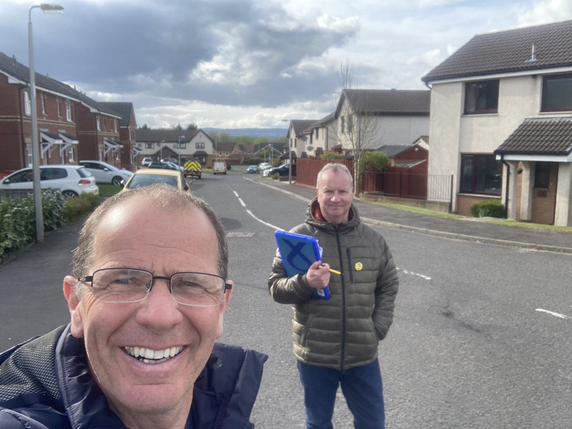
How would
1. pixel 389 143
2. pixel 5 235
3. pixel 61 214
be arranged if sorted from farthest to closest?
pixel 389 143
pixel 61 214
pixel 5 235

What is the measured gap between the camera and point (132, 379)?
1.33m

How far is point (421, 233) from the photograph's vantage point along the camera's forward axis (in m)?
14.6

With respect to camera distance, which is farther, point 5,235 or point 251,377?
point 5,235

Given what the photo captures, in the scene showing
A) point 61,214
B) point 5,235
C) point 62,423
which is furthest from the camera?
point 61,214

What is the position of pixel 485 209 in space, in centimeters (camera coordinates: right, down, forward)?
(730, -17, 1873)

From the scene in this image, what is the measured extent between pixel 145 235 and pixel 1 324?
19.5 feet

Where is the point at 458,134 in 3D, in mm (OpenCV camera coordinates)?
(7242, -3336, 21500)

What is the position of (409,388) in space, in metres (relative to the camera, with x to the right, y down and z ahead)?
(1.11, 1.57, 4.62)

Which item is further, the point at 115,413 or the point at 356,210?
the point at 356,210

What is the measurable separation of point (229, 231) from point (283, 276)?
35.7ft

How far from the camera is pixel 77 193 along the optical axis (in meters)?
20.1

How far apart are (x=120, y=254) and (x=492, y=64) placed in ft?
72.2

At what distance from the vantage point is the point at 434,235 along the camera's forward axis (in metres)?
14.2

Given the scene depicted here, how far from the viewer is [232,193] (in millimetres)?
30469

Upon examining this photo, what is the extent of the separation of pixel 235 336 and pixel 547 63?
17.8 meters

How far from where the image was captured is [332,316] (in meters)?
3.21

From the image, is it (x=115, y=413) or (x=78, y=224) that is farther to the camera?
(x=78, y=224)

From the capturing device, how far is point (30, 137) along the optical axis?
29.2m

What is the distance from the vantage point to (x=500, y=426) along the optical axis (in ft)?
12.8

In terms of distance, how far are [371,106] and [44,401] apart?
43.2 meters

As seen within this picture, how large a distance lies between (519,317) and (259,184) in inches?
1414

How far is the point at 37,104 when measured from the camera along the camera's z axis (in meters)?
31.6
